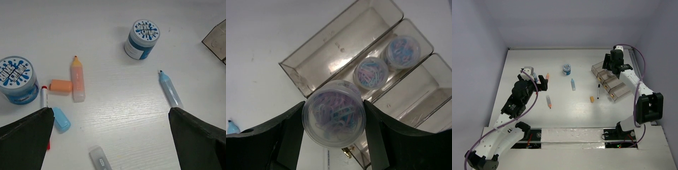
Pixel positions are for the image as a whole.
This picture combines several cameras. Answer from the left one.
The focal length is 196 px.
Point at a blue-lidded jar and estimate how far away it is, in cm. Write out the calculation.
Location: (142, 39)
Edge pixels: (131, 57), (151, 22)
Size in pixels = √((151 − 131)² + (57 − 22)²) = 40 px
Actual size ≈ 8.9 cm
Depth = focal length × actual size ÷ size in pixels = 196 × 8.9 ÷ 40 = 43.6 cm
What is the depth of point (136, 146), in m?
0.381
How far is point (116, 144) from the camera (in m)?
0.373
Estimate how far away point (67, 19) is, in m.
0.472
